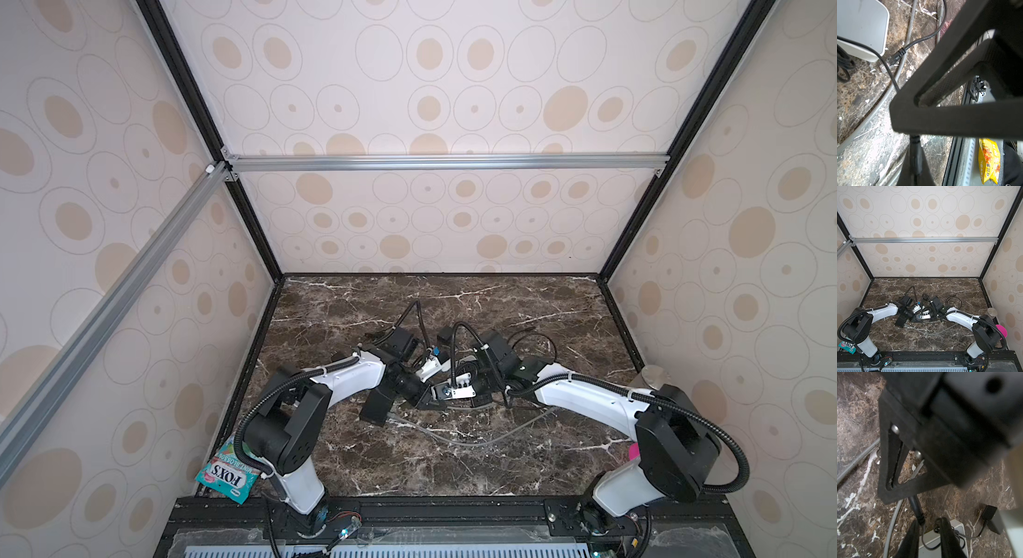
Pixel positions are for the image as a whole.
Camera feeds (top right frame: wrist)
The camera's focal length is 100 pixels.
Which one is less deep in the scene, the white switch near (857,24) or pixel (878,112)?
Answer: The white switch near (857,24)
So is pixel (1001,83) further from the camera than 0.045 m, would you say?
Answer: Yes
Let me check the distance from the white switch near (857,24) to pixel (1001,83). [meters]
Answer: 0.143 m
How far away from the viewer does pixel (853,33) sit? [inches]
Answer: 4.0 in
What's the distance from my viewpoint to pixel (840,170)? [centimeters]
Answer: 10.0 cm
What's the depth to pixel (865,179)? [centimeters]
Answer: 11.8 cm
